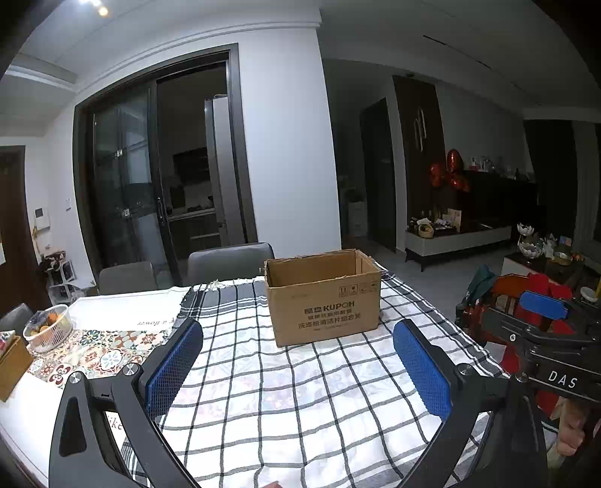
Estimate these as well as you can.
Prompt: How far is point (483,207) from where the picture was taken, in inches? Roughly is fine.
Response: 94 inches

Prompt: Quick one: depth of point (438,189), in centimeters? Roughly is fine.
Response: 238 centimeters

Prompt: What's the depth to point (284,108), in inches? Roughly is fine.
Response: 53 inches

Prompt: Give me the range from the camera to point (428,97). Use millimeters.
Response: 2063 millimeters

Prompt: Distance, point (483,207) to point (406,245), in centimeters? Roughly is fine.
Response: 139 centimeters

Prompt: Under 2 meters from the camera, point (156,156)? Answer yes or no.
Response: yes

